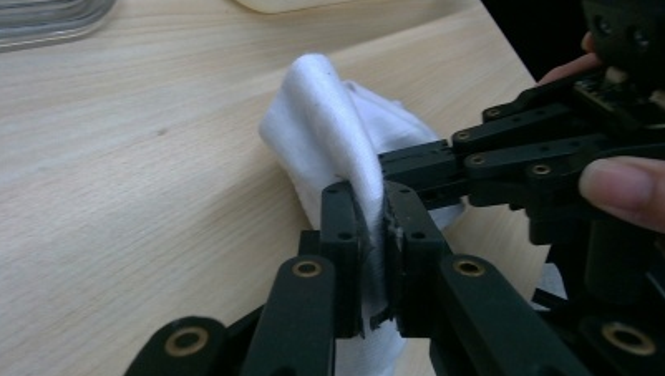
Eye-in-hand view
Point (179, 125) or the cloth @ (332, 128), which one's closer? The cloth @ (332, 128) is nearer.
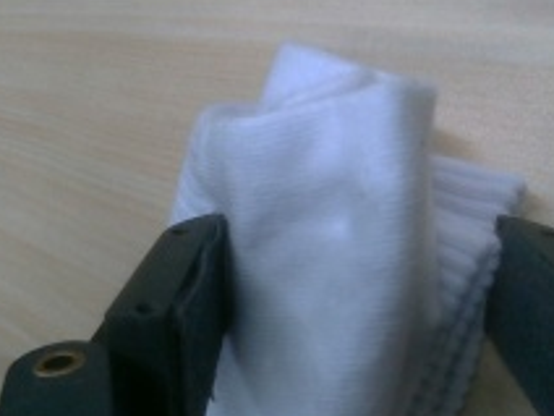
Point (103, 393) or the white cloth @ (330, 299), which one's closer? Point (103, 393) is nearer.
